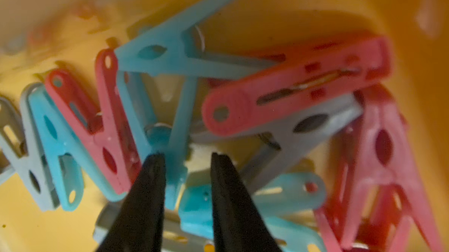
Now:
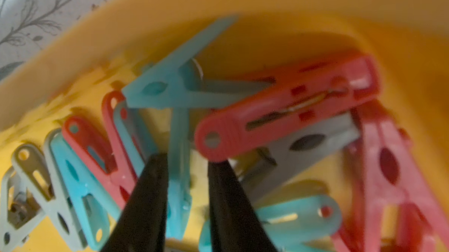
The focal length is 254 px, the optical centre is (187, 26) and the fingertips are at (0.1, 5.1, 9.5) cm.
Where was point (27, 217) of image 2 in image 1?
out of view
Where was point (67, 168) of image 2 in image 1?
[45, 124]
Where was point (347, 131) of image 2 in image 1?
[349, 110]
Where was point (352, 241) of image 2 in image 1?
[330, 217]
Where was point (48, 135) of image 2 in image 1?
[26, 88]
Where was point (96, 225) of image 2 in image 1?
[70, 185]
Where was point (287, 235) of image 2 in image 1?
[271, 208]
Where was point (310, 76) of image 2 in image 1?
[324, 54]
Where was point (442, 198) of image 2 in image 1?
[425, 182]
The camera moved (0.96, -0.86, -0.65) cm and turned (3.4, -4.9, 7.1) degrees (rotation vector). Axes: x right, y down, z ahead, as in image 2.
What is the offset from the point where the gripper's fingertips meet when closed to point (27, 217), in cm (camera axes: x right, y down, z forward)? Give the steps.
Same point in image 1: out of view, so can't triangulate
Estimated depth ≈ 14.0 cm
Right of the camera ≈ -8.9 cm
Down from the camera ≈ 9.9 cm
Offset = (right, down, depth) - fingertips = (-8.9, 9.9, 14.0) - (0.1, 5.1, 9.5) = (-9.0, 4.8, 4.5) cm
Between the fingers? no
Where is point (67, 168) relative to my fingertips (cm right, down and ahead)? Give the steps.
Same point in image 1: (45, 124)
Lens distortion: small
Corrected for the turn = (45, 124) rotated by (-3.4, 4.9, -7.1) degrees = (83, 153)
Shift in x = 83 - 67 = 16 px
Pixels from centre = 83 - 187 = -104 px
Depth = (focal length * move right - pixels from centre * move ahead) / shift = (254 * 0.96 - (-104) * (-0.65)) / 16 = (243.84 - 67.6) / 16 = 176.24 / 16 = 11.0 cm
Right of the camera ≈ -5.2 cm
Down from the camera ≈ 5.8 cm
Offset = (right, down, depth) - fingertips = (-5.2, 5.8, 11.0) - (0.1, 5.1, 9.5) = (-5.3, 0.7, 1.5) cm
Between the fingers? no
